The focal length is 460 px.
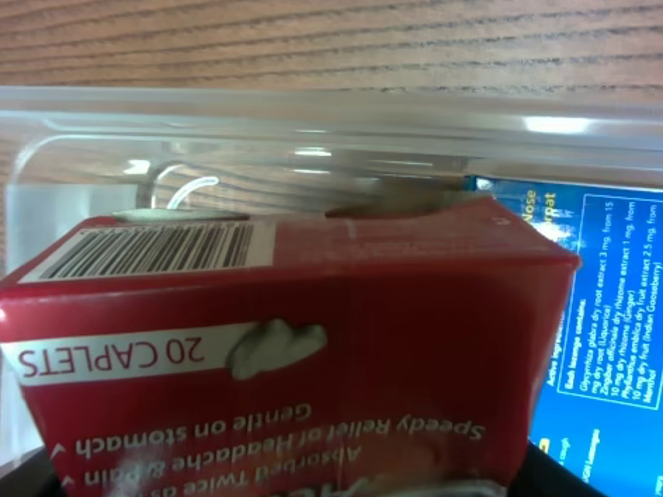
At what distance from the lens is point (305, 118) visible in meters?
0.17

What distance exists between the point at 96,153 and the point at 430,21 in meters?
0.14

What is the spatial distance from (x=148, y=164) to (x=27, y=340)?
0.15 meters

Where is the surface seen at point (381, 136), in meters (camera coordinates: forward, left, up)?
(0.170, -0.018, 0.041)

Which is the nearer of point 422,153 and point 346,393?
point 346,393

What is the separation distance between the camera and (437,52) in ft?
0.54

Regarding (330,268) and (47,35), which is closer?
(330,268)

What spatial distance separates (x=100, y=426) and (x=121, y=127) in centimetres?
16.0

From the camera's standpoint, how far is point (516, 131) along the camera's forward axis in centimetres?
16.3

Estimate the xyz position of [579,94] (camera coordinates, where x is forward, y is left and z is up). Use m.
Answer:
(0.158, -0.082, 0.051)

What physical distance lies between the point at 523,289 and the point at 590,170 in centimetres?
12.7

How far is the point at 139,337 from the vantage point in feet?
0.17

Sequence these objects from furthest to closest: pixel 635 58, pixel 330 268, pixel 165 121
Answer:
pixel 165 121 > pixel 635 58 > pixel 330 268

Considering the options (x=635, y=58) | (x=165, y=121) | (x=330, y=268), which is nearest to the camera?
(x=330, y=268)

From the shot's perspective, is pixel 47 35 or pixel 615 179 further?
pixel 47 35

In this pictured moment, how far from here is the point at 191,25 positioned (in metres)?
0.17

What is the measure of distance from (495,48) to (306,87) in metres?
0.07

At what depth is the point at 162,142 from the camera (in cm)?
18.1

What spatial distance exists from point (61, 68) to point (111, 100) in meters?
0.03

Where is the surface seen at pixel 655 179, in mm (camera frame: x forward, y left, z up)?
(157, -105, 23)

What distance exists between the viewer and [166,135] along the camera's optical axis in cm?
18.0

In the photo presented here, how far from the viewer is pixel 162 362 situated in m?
0.05

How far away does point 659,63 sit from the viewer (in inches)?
6.05
